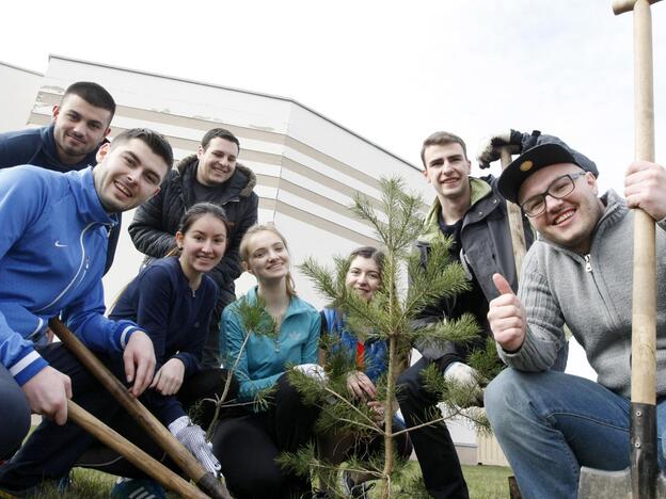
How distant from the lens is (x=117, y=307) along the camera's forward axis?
2934 millimetres

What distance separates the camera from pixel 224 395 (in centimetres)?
248

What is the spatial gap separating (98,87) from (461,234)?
234 centimetres

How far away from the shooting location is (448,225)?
10.7ft

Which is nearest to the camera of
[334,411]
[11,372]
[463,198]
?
[11,372]

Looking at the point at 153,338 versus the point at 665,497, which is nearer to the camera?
the point at 665,497

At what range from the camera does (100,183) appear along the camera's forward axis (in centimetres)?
227

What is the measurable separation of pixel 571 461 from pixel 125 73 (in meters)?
12.7

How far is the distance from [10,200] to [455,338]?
67.3 inches

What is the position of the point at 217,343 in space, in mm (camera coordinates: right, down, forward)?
(-745, 608, 3588)

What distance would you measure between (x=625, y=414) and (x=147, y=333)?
2.06 m

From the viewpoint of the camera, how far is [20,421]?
5.61ft

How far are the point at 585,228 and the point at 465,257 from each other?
1105 millimetres

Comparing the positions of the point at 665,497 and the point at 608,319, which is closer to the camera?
the point at 665,497

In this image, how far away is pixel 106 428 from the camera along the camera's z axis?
2072 millimetres

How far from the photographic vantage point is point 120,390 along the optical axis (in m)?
2.37

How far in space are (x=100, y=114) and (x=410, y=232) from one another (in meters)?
2.07

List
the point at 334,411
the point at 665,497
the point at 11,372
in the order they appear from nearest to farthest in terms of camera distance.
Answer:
the point at 665,497
the point at 11,372
the point at 334,411

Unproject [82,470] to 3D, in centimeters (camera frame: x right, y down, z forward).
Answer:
(-175, 154, 389)

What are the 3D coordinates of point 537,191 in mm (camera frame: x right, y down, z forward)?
(753, -214, 2055)

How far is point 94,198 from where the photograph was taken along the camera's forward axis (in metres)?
2.24

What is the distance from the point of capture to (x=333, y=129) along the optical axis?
1346cm

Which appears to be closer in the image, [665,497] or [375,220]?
[665,497]
